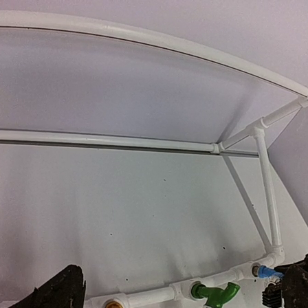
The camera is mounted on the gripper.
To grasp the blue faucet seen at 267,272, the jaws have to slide right.
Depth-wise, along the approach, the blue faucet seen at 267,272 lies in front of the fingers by 21 cm.
